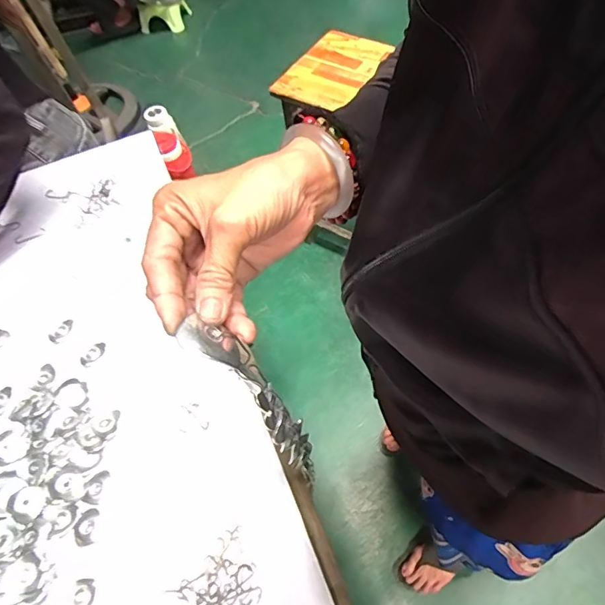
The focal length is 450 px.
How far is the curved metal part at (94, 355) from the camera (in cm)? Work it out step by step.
Edges: (82, 365), (104, 343)
Actual size ≈ 3.9 cm
Size in pixels = sqrt((104 - 82)^2 + (365 - 343)^2) = 31 px
Distance from the camera = focal length * actual size / size in pixels = 450 * 3.9 / 31 = 56.6 cm
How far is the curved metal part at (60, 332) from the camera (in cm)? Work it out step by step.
Edges: (50, 341), (73, 321)
Actual size ≈ 3.9 cm
Size in pixels = sqrt((73 - 50)^2 + (341 - 321)^2) = 30 px
Distance from the camera = focal length * actual size / size in pixels = 450 * 3.9 / 30 = 58.5 cm
